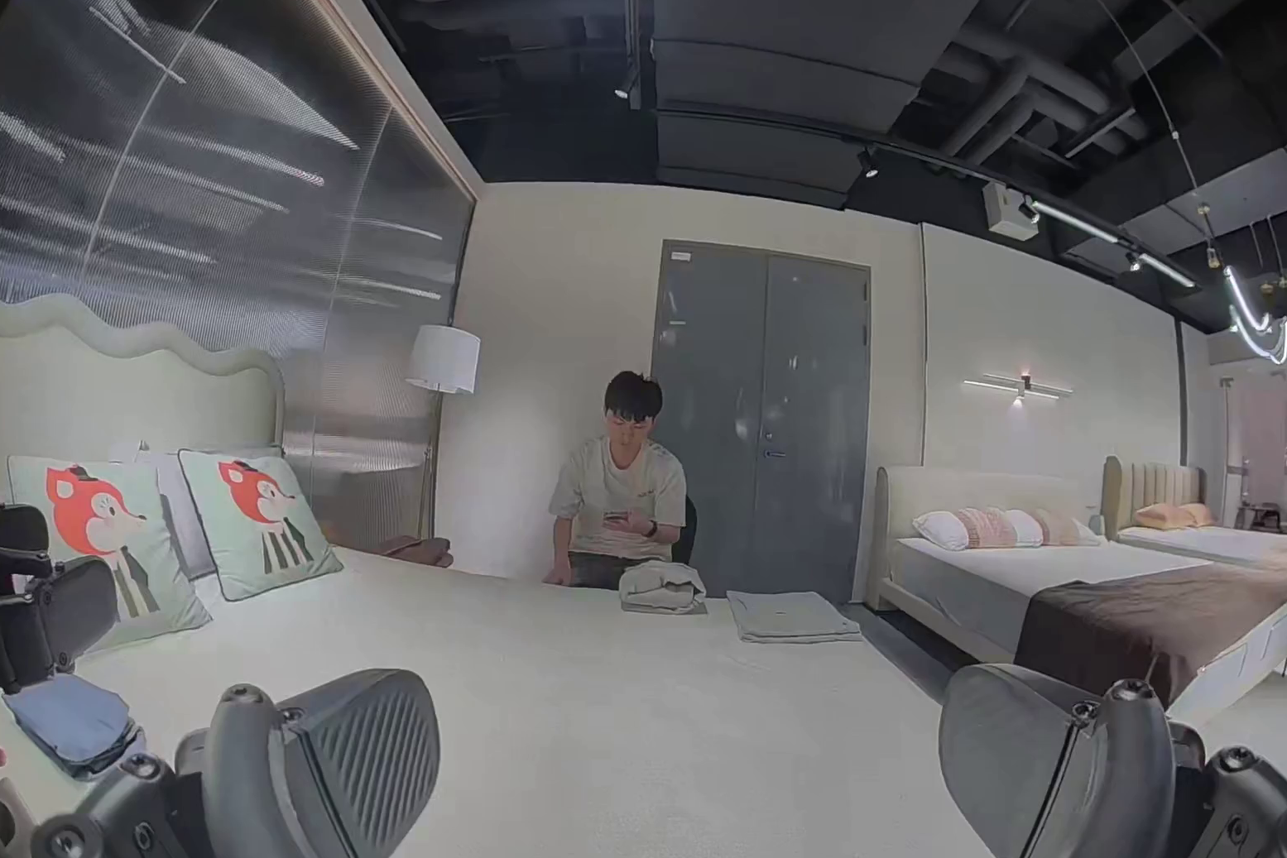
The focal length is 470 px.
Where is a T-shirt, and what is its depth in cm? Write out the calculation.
Pixel: (591, 489)
Opposite edges: (554, 491), (685, 504)
Apparent span = sqrt((685 - 554)**2 + (504 - 491)**2) = 132 px
Real span ~ 48.7 cm
Distance from the camera = focal length * real span / apparent span = 470 * 48.7 / 132 = 173.4 cm
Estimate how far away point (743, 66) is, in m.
1.761
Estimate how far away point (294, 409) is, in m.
1.436
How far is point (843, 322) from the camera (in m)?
2.979
